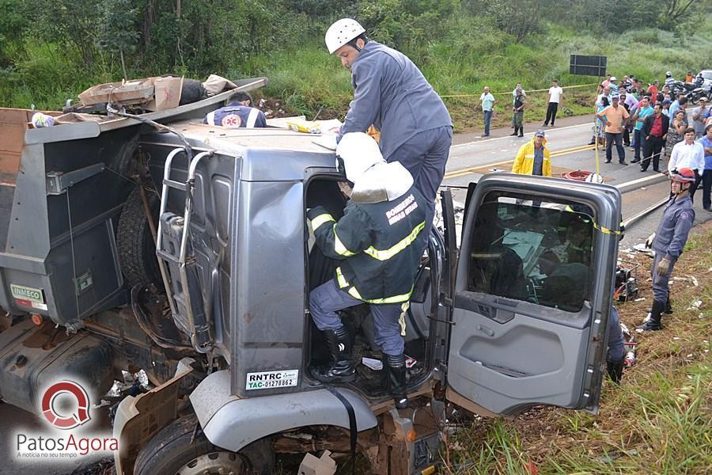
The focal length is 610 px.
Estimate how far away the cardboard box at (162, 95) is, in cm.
441.8
